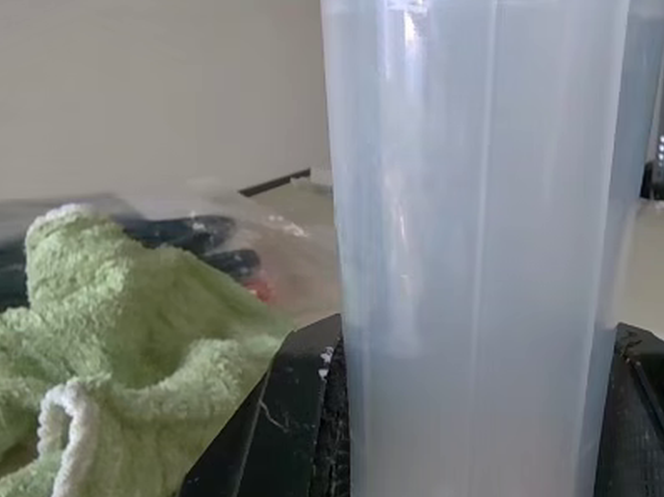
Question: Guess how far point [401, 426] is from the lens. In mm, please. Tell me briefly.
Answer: About 77 mm from the camera.

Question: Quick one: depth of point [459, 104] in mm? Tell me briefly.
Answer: Close to 65 mm.

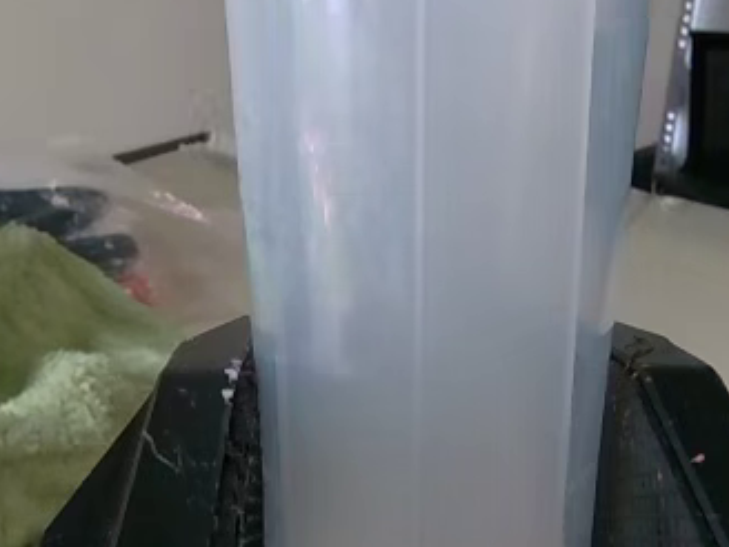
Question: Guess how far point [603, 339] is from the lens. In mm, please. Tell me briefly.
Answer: About 78 mm from the camera.

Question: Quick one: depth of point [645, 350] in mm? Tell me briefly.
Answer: Close to 81 mm.

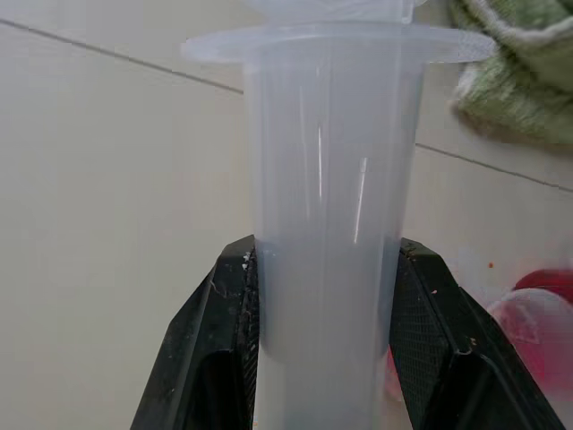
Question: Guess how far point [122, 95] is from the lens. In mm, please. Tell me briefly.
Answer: About 181 mm from the camera.

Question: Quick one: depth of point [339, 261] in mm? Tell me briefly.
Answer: Close to 75 mm.

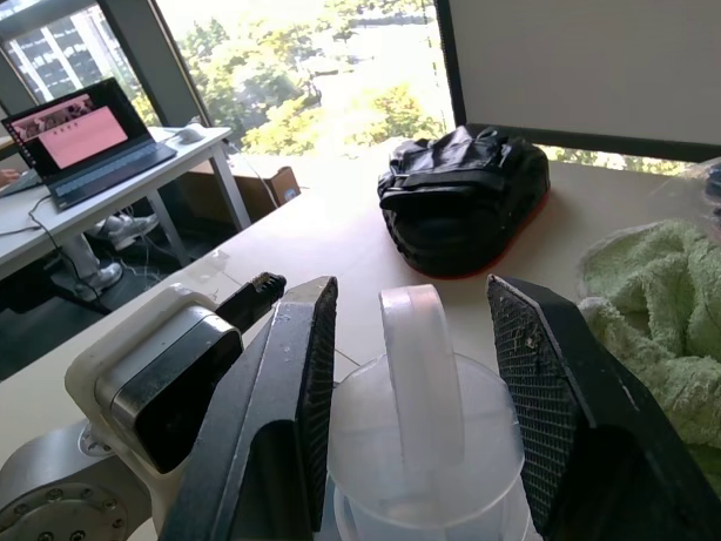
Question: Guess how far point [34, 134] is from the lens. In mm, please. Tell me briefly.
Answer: About 1006 mm from the camera.

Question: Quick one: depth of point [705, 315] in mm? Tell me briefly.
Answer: Close to 303 mm.

